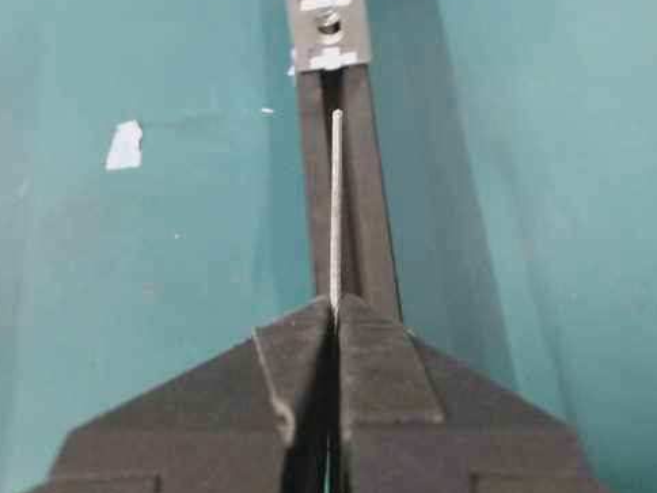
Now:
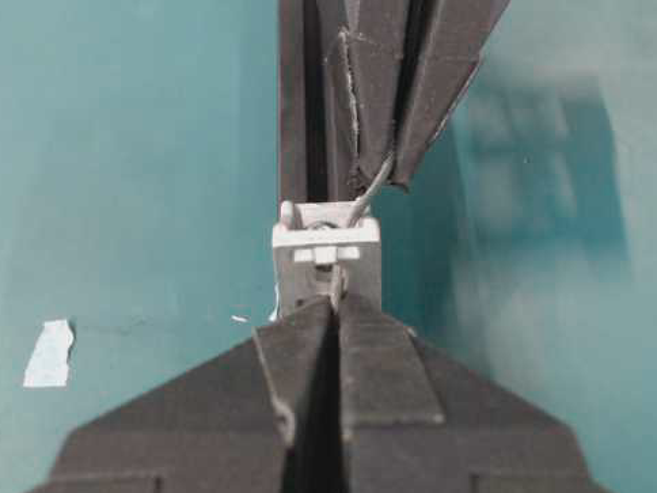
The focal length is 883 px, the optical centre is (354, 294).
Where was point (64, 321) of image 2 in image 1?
[133, 121]
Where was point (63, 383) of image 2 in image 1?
[137, 164]
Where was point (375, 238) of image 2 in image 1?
out of view
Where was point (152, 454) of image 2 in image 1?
on the gripper
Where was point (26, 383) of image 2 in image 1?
[108, 166]
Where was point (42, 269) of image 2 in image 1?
[112, 90]
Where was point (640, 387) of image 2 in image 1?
[584, 132]
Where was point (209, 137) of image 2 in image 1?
out of view
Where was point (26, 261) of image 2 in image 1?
[99, 85]
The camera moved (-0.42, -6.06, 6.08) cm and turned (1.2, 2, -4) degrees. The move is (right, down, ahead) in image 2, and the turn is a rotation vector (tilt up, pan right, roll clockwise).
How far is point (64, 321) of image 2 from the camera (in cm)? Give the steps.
In image 1: (133, 121)
Lens distortion: small
With the camera's turn undone = (133, 121) rotated by (-1.2, -2, 4) degrees = (113, 123)
Shift in y = 123 − 321 = -198 px
Pixels from centre = 123 − 294 = -171 px
Depth = (focal length × move down − pixels from centre × move ahead) ÷ shift = (883 × (-6.06) − (-171) × 6.08) ÷ (-198) = (-5350.98 − (-1039.68)) ÷ (-198) = -4311.3 ÷ (-198) = 21.8 cm
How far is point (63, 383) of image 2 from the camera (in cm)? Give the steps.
In image 1: (137, 164)
Lens distortion: small
With the camera's turn undone = (137, 164) rotated by (-1.2, -2, 4) degrees = (114, 166)
Shift in y = 166 − 383 = -217 px
Pixels from centre = 166 − 294 = -128 px
Depth = (focal length × move down − pixels from centre × move ahead) ÷ shift = (883 × (-6.06) − (-128) × 6.08) ÷ (-217) = (-5350.98 − (-778.24)) ÷ (-217) = -4572.74 ÷ (-217) = 21.1 cm
